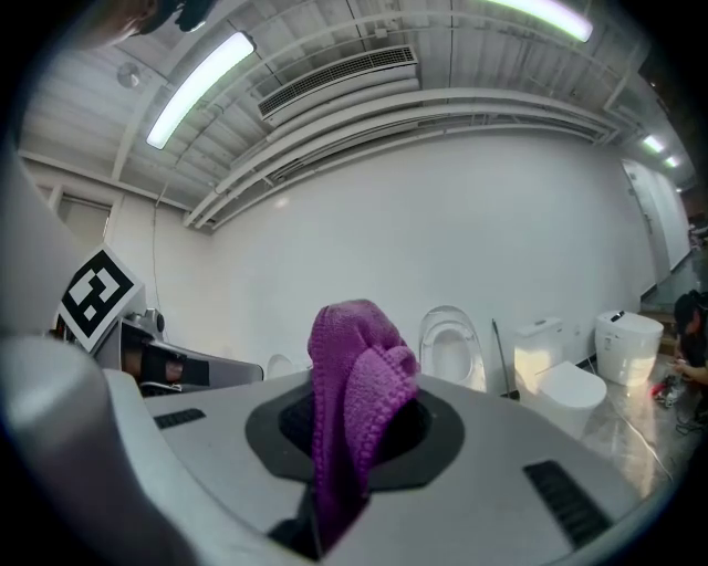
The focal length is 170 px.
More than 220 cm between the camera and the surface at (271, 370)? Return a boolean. False
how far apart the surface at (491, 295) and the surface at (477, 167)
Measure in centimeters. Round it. About 123 cm apart.
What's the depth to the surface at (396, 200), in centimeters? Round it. Estimated at 145 cm.
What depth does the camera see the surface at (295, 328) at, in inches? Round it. Around 65 in.
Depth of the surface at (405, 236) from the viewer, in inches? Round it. Approximately 55 in.
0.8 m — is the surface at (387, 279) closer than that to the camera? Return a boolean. False
